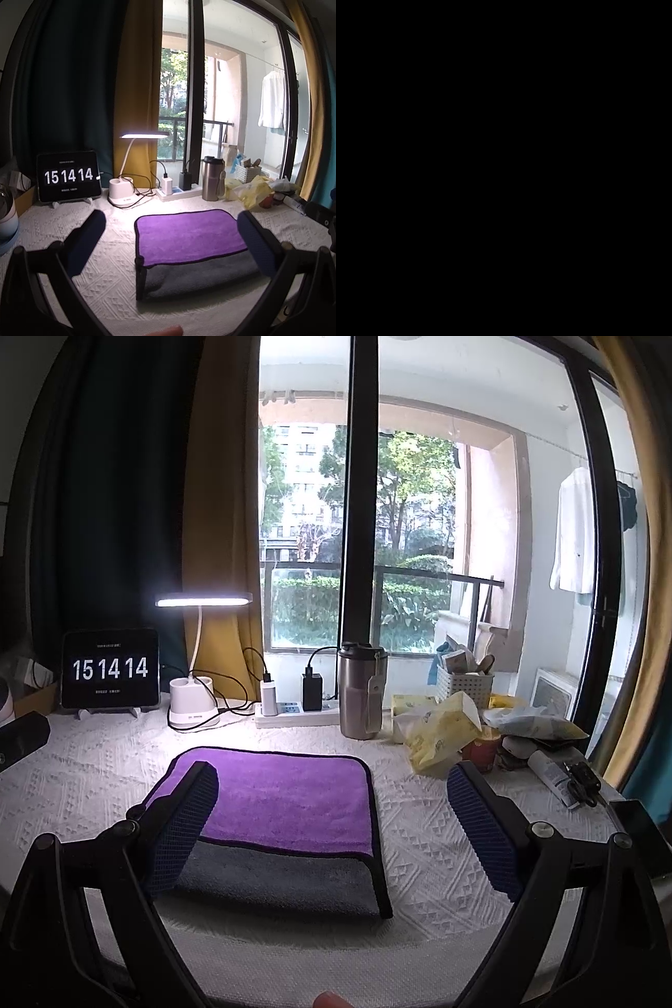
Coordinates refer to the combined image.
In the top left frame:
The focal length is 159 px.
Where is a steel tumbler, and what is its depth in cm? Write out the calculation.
Pixel: (212, 177)
Edge pixels: (202, 178), (224, 179)
Apparent size = sqrt((224 - 202)^2 + (179 - 178)^2) = 22 px
True size: about 8.1 cm
Depth = focal length * true size / apparent size = 159 * 8.1 / 22 = 58.5 cm
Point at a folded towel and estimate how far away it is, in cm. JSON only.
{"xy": [189, 238], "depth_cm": 36.9}
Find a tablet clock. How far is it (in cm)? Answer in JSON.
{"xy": [68, 175], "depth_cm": 49.1}
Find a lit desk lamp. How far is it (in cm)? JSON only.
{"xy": [142, 135], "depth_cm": 42.5}
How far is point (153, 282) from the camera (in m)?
0.213
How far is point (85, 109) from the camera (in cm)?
50.2
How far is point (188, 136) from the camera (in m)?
0.756
